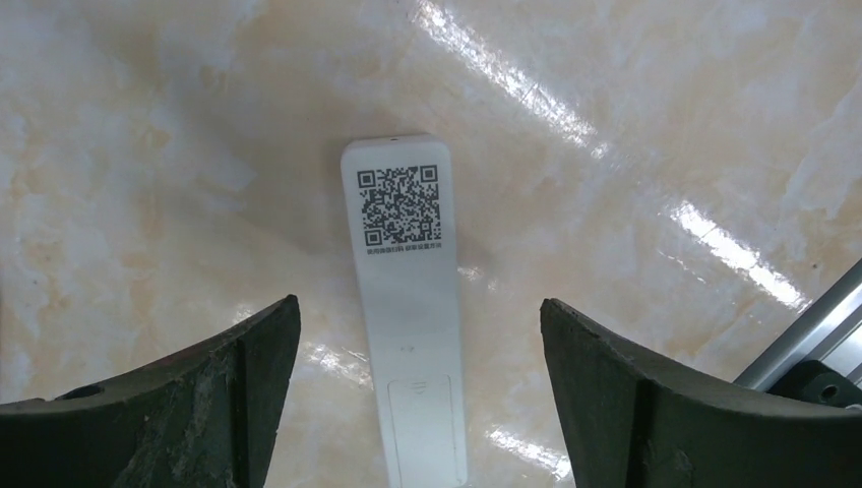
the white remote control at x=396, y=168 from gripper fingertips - 4.7 centimeters
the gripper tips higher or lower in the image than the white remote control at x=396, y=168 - lower
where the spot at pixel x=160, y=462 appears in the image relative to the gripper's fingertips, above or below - below
